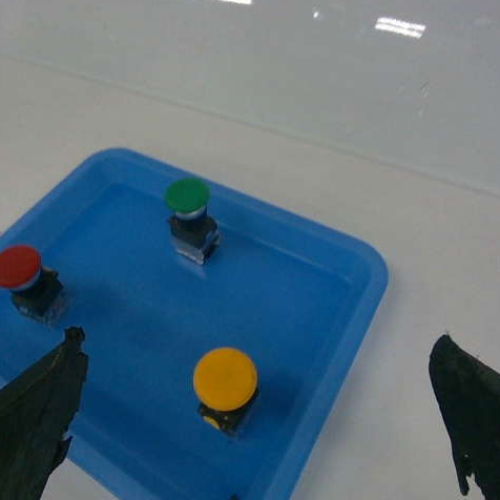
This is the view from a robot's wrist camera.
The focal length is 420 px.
How broad is the yellow button at pixel (226, 380)? -> 3.7 cm or so.
Need depth of the yellow button at pixel (226, 380) from the camera. -> 24.9 cm from the camera.
depth from camera for the green button at pixel (189, 194) -> Its depth is about 34.2 cm.
